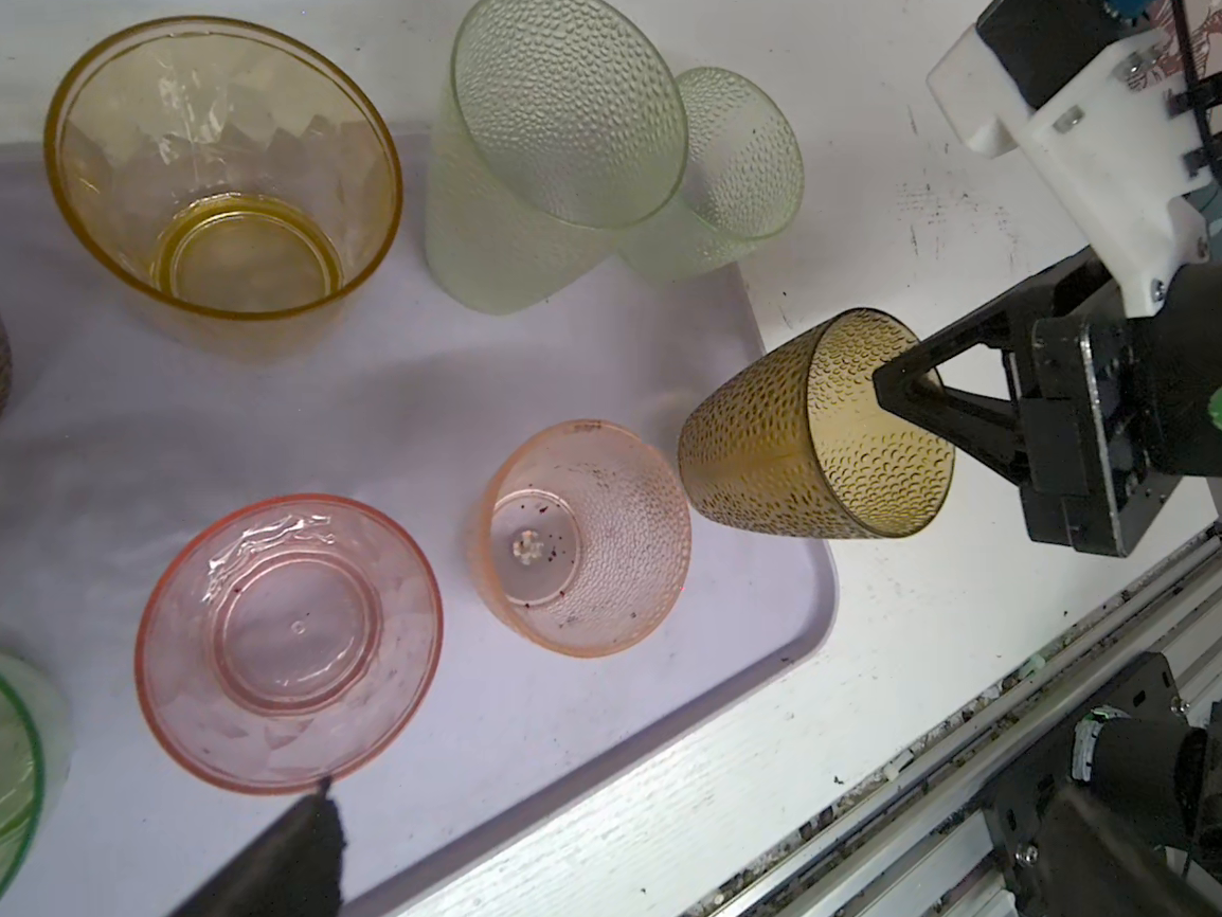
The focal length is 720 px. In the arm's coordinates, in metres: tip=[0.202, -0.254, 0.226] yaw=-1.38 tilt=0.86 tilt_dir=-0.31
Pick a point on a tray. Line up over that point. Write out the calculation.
Tray: pixel (18, 547)
Where the gripper would land: (407, 696)
Gap right in the image ~ -0.122 m
Gap up in the image ~ 0.048 m
Image right, in the arm's axes = (cos(yaw), sin(yaw)) = (cos(-1.38), sin(-1.38)) = (0.190, -0.982)
Image up, in the arm's axes = (-sin(yaw), cos(yaw)) = (0.982, 0.190)
Move = gap right * image right + gap up * image up = -0.122 * (0.190, -0.982) + 0.048 * (0.982, 0.190) = (0.024, 0.129) m
New position = tip + move = (0.202, -0.254) + (0.024, 0.129) = (0.226, -0.125) m
Distance to move = sqrt(0.024**2 + 0.129**2) = 0.131 m
Lined up already (within 0.02 m)? 0.131 >= 0.02, so no
